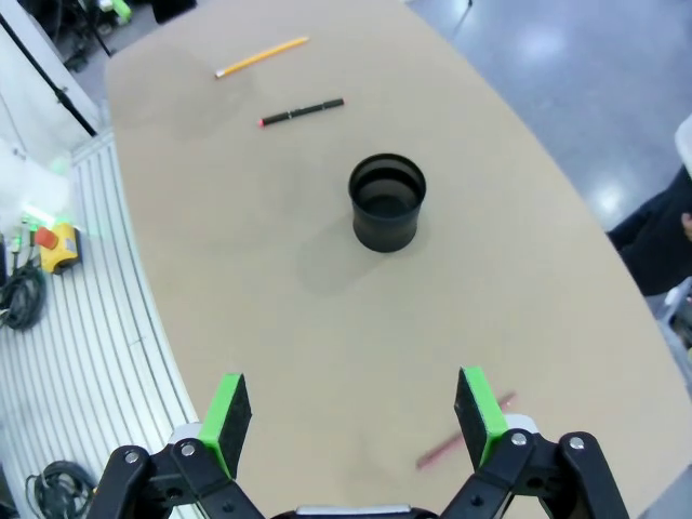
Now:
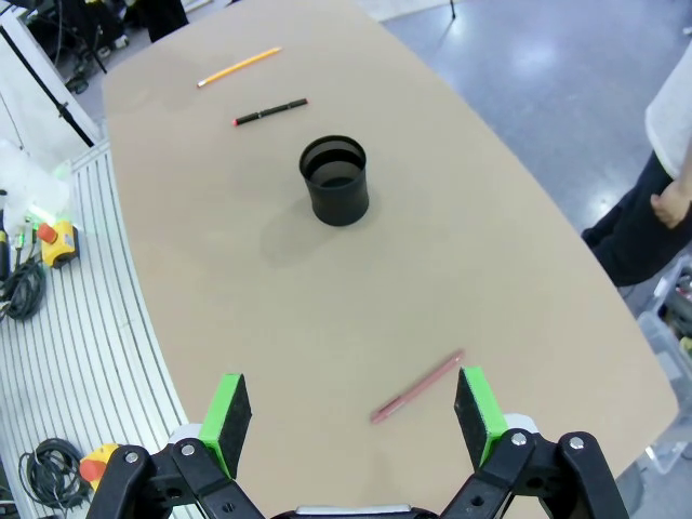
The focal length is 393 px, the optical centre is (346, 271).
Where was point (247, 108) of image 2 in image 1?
[274, 107]
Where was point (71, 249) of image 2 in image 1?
[74, 255]
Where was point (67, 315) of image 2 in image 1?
[71, 326]
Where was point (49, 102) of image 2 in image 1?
[46, 87]
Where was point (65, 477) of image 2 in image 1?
[75, 500]
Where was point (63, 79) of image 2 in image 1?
[62, 58]
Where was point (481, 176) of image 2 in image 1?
[534, 200]
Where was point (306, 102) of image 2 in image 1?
[343, 102]
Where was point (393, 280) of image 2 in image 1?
[443, 315]
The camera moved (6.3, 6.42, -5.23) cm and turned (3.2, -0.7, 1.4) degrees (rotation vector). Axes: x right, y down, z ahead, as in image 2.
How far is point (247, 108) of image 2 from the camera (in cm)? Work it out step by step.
In image 1: (274, 107)
Lens distortion: too large to triangulate
Depth by eye ≈ 64.6 cm
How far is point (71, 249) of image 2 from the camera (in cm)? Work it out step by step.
In image 1: (74, 255)
Lens distortion: too large to triangulate
Depth by eye ≈ 70.2 cm
